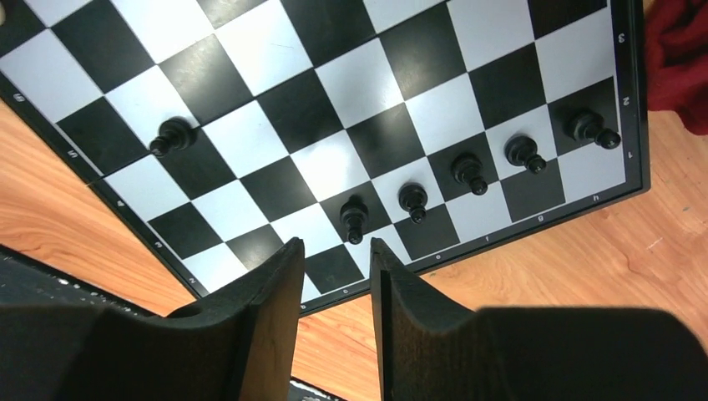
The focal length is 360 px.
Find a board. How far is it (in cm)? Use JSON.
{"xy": [335, 96], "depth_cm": 17.0}
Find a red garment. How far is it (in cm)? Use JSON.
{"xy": [667, 96], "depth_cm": 17.0}
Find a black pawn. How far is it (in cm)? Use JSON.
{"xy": [522, 148], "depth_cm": 17.8}
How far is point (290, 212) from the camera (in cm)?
20.2
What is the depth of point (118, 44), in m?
0.16
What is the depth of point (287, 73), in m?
0.16
